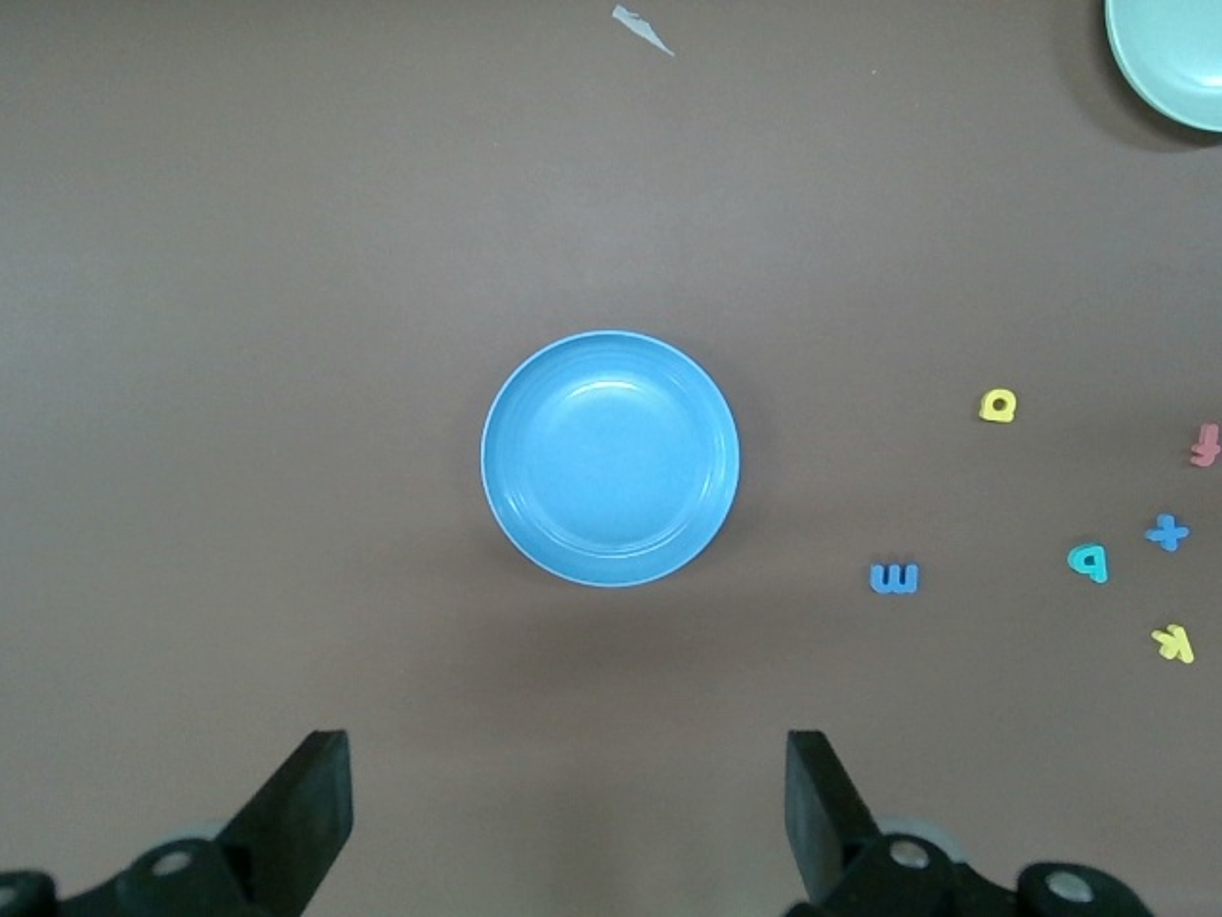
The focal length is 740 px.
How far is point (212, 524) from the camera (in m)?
0.60
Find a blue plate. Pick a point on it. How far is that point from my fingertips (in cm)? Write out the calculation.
Where the fingertips would meet: pixel (570, 746), depth ≈ 16.4 cm
Blue plate: pixel (608, 430), depth ≈ 58.1 cm
Ahead = object depth − fingertip depth = 58.1 − 16.4 = 41.7 cm
Right of the fingertips ≈ 0.3 cm
Down from the fingertips ≈ -9.0 cm
Total distance = √(ahead² + right² + down²) = √(41.7² + 0.3² + (-9.0)²) = 42.7 cm
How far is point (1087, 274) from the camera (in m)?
0.56
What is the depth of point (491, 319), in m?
0.58
